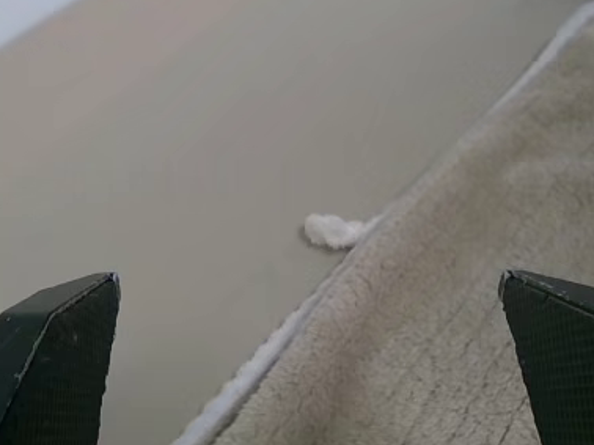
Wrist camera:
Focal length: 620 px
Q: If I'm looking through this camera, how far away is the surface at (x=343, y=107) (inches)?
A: Looks like 12.4 inches.
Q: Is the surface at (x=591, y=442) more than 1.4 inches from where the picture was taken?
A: Yes.
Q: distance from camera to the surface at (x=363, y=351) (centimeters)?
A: The camera is 18.4 centimeters from the surface at (x=363, y=351).
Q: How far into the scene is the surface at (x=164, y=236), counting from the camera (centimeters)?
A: That's 26.9 centimeters.
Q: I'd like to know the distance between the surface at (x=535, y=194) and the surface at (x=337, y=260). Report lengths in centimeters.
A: 7.2 centimeters
